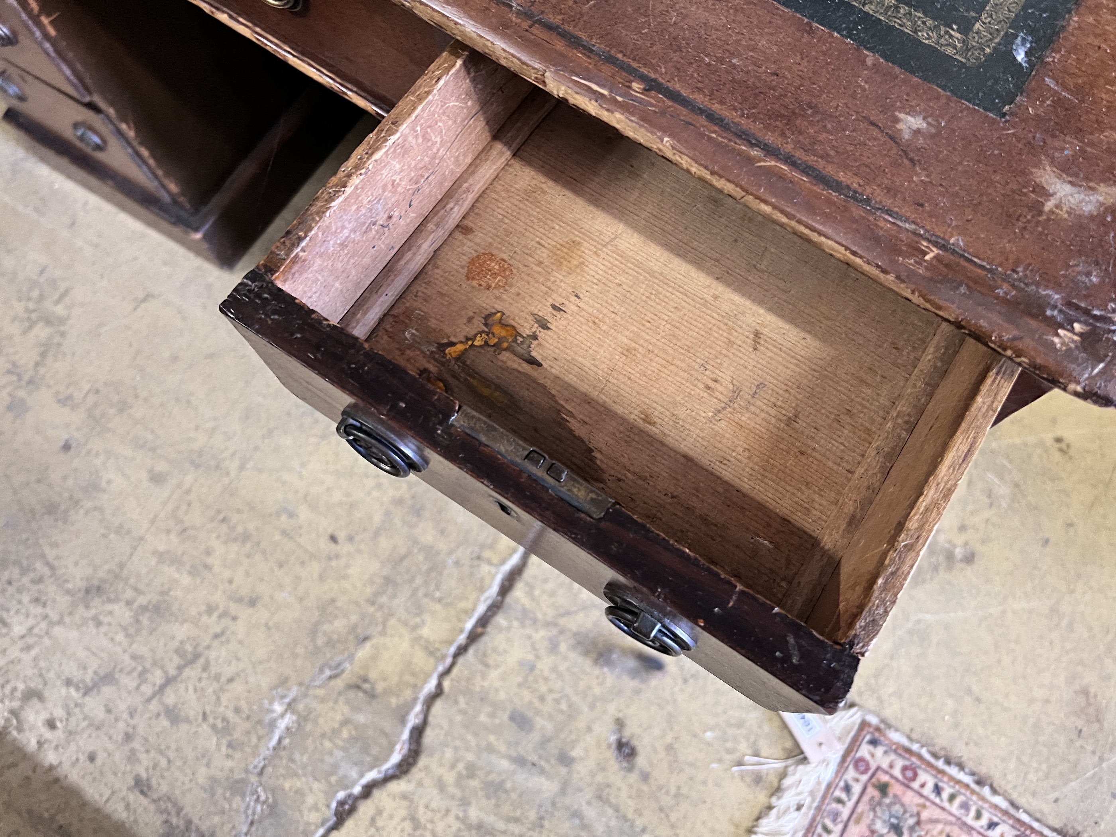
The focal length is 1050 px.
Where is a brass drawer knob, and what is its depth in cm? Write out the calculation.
Pixel: (381, 446)
Edges: (338, 422), (423, 470)
Size in the image = sqrt((423 - 338)^2 + (470 - 422)^2) = 98 px
Actual size ≈ 5.2 cm
Depth = focal length * actual size / size in the image = 1050 * 5.2 / 98 = 55.7 cm
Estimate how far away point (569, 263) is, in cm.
67.1
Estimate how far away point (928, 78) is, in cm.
55.1
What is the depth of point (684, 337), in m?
0.657
